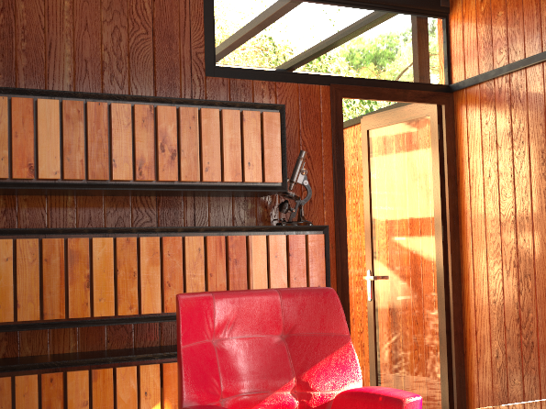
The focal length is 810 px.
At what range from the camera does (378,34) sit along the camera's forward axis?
4.24 meters

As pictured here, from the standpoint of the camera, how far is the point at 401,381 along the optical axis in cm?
461

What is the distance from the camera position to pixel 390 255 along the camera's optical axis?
15.5 feet

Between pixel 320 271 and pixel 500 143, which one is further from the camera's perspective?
pixel 500 143

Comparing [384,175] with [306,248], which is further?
[384,175]

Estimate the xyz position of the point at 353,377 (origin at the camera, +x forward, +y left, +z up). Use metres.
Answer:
(2.57, -0.26, -0.55)

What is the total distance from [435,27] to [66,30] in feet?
6.41

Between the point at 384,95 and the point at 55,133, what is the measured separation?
5.71ft

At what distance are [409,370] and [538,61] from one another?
1.86 metres

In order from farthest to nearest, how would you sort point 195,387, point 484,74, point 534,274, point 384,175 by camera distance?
point 384,175 > point 484,74 > point 534,274 > point 195,387

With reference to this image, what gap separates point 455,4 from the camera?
4.35 meters

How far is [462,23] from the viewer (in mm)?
4295

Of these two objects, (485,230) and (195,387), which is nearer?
(195,387)

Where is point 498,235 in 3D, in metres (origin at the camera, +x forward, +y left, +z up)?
(4.01, -1.13, -0.15)

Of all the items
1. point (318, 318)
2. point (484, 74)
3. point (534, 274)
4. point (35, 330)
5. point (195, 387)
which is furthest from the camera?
point (484, 74)

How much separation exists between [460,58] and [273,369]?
2.34 metres

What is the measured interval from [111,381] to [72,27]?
5.01 ft

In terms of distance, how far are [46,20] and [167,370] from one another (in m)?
1.57

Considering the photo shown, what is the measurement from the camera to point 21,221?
345 centimetres

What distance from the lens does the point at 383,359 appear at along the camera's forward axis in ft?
15.6

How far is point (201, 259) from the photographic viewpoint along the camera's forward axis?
3408mm

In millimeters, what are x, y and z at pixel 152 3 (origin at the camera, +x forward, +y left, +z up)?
(3747, 543, 913)

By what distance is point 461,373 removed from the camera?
4.24 m
